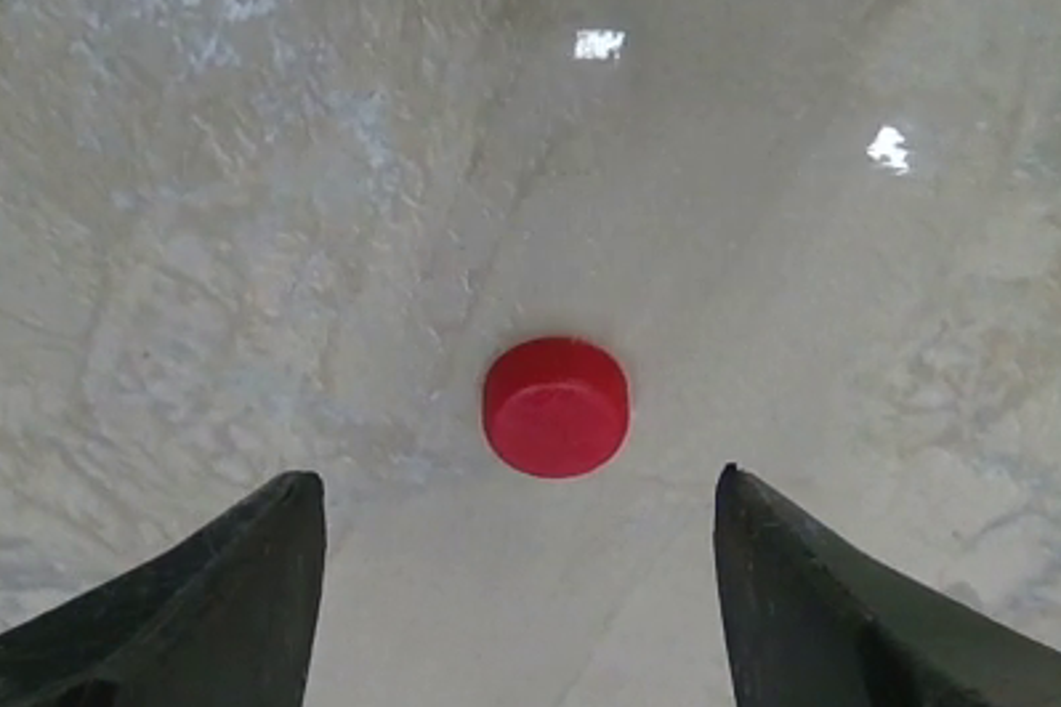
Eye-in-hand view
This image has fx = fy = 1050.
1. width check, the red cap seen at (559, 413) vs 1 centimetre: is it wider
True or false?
true
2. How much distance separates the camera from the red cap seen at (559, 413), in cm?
22.1
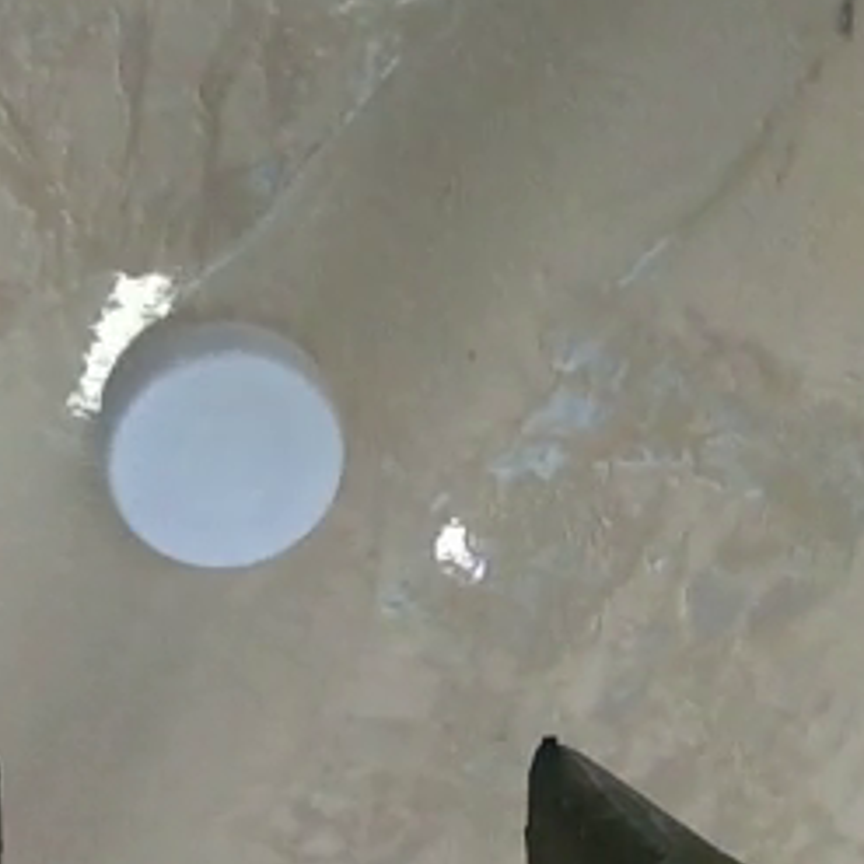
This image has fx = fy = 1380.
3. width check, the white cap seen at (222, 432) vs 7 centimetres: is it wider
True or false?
false
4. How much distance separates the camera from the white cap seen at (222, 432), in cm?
22.1
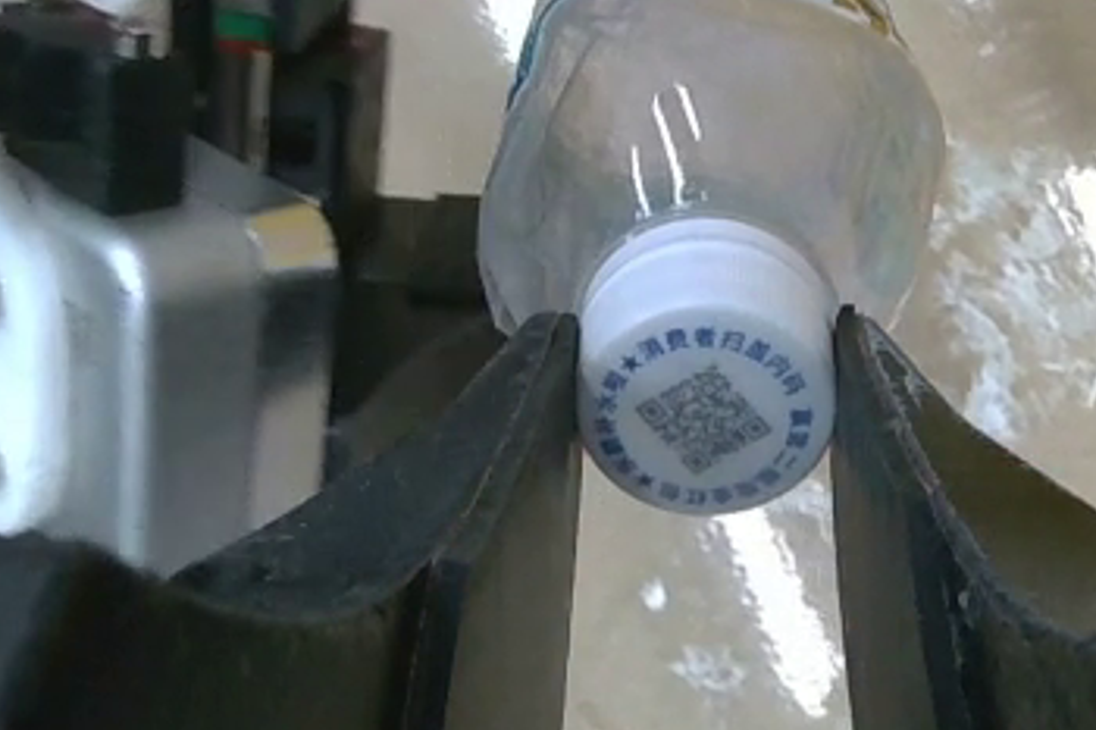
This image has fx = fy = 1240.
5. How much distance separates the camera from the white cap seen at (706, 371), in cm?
13.4
